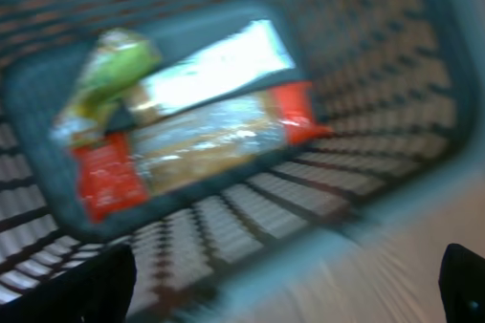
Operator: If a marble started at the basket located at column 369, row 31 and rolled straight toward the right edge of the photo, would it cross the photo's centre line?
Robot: No.
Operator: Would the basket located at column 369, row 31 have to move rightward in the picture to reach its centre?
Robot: No.
